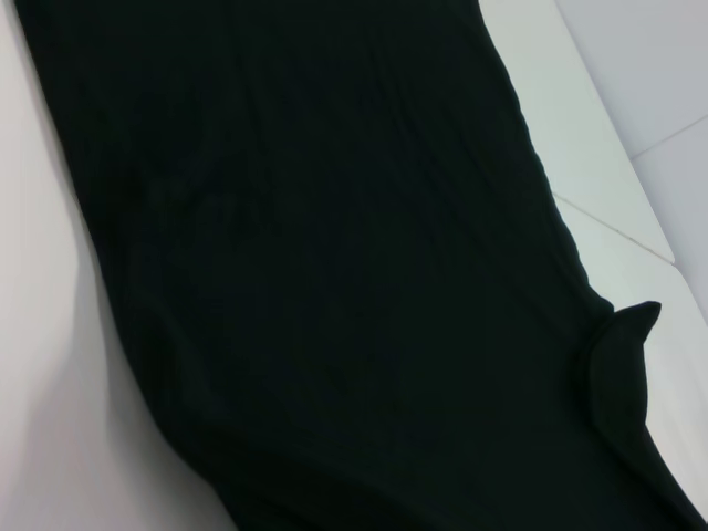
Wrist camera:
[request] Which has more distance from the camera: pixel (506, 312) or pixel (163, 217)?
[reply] pixel (506, 312)
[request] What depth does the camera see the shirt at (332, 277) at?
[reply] 32.5 cm
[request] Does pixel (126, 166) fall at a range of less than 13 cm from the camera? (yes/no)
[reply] no
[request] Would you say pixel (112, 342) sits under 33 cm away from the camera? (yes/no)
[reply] yes
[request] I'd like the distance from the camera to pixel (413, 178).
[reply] 44.2 cm
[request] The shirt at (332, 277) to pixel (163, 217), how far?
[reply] 9.5 cm
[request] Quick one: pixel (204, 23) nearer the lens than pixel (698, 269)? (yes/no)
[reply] yes
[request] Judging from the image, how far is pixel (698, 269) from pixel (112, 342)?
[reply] 89.5 cm
